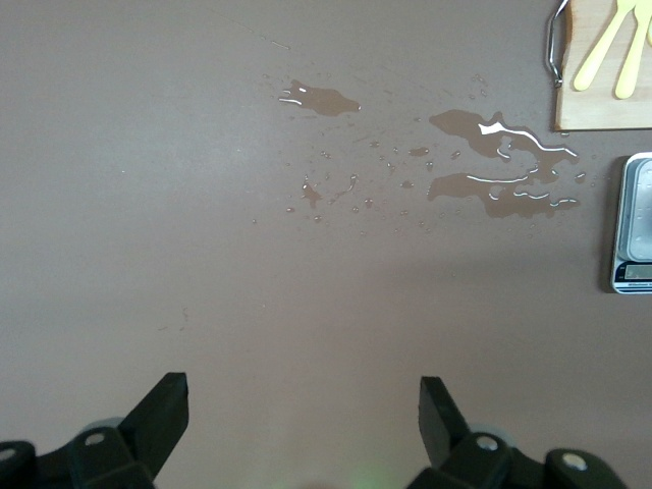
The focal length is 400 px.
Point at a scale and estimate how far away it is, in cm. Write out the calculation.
Location: (633, 249)
Opposite edges: (631, 156), (631, 292)
Apparent size = 292 − 156 = 136 px
Physical size ≈ 19.9 cm
Depth = focal length × physical size ÷ apparent size = 400 × 19.9 ÷ 136 = 58.5 cm
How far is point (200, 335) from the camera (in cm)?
63.5
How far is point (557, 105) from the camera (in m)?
0.543
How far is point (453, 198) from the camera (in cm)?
58.2
